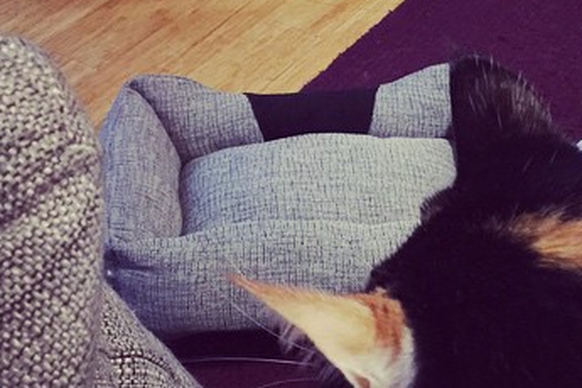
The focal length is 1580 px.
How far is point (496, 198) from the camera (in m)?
1.043
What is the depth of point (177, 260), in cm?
134.6
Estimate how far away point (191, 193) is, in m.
1.458
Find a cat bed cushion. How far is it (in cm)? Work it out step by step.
Pixel: (262, 189)
Edge pixels: (107, 233), (444, 139)
Apparent size = √((444 − 107)² + (233 − 139)²) = 350 px
Actual size ≈ 31.8 cm
Distance from the camera = focal length × actual size / apparent size = 1580 × 31.8 / 350 = 143.6 cm
